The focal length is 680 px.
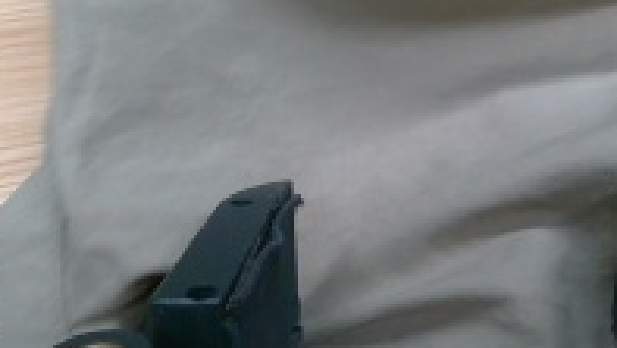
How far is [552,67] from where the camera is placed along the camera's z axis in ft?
0.394

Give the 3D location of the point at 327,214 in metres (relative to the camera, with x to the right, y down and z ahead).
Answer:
(0.003, 0.006, 0.101)

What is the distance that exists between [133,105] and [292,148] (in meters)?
0.029

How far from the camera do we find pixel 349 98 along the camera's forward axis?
120 millimetres

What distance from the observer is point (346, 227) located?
0.098 metres

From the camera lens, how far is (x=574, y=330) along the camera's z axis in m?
0.089

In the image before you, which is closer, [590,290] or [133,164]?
[590,290]

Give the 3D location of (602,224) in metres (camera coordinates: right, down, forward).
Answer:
(0.044, 0.007, 0.097)

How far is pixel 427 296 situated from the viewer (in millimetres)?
93

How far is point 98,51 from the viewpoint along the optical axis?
0.128m

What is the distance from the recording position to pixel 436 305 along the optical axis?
93 millimetres

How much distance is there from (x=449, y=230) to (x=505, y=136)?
21 millimetres

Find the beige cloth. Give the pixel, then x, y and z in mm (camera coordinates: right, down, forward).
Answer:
(512, 58), at (37, -21, 122)

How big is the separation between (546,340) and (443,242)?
0.065 feet

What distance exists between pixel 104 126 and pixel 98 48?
0.019 meters

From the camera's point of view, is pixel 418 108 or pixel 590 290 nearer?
pixel 590 290

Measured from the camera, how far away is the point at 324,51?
0.415ft

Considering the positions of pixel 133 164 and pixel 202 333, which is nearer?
pixel 202 333
